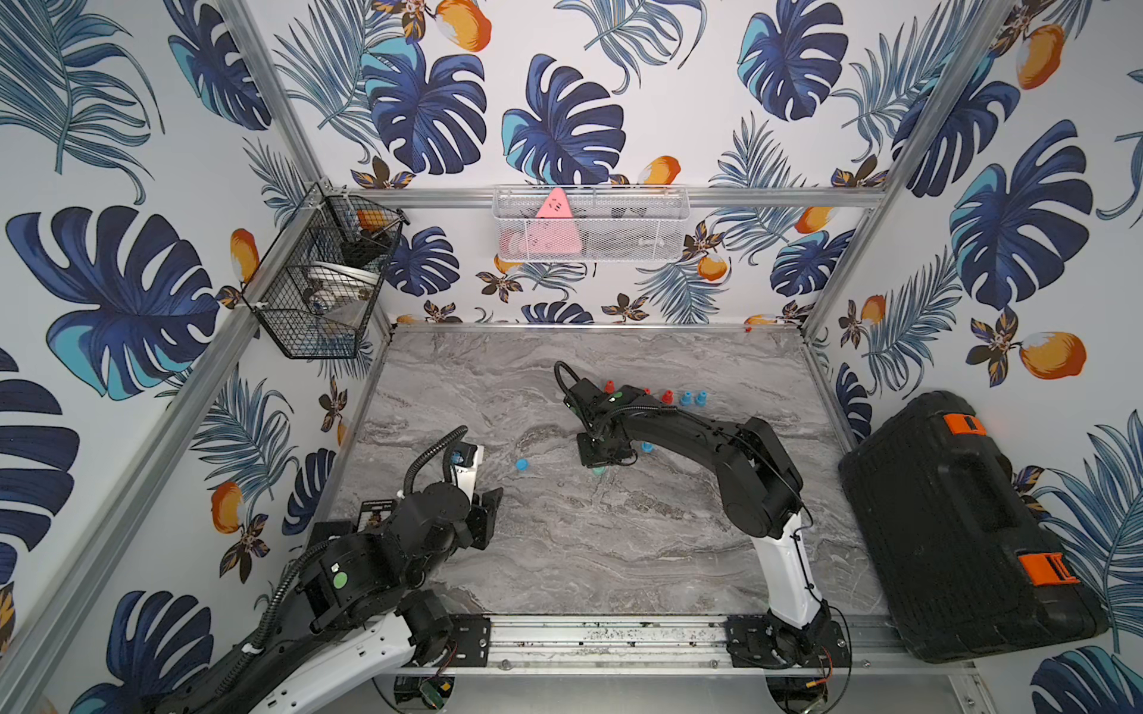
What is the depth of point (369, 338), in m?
1.207
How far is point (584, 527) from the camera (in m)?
0.894
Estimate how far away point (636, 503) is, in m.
0.921
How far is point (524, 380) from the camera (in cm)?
113.0
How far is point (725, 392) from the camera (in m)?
1.113
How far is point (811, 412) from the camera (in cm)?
106.9
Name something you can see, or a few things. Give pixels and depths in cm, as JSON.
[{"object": "aluminium base rail", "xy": [671, 646], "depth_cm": 76.9}]
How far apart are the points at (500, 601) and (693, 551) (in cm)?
37.6
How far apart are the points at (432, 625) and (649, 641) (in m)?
0.369
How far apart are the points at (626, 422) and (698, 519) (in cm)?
36.2
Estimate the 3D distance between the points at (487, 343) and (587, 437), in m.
0.475
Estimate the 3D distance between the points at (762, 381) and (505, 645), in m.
0.835
